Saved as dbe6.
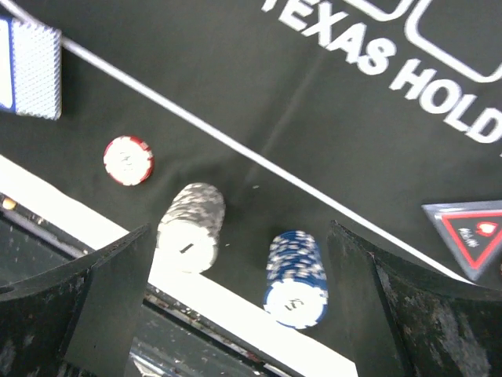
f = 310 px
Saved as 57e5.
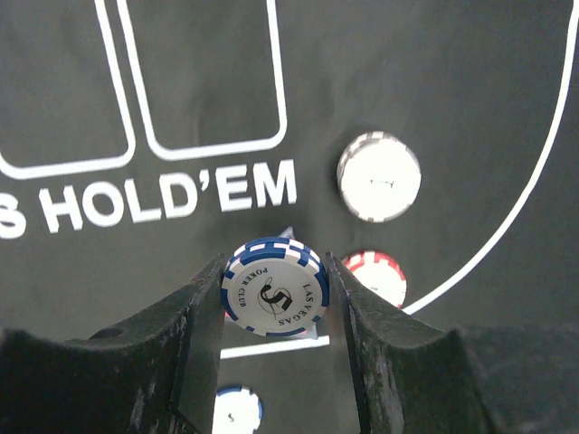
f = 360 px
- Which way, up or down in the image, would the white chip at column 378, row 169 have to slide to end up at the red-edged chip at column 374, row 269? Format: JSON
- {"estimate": "down"}
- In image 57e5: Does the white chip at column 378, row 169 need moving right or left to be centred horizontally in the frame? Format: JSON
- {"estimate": "left"}
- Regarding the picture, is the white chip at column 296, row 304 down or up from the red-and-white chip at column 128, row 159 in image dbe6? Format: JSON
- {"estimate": "down"}
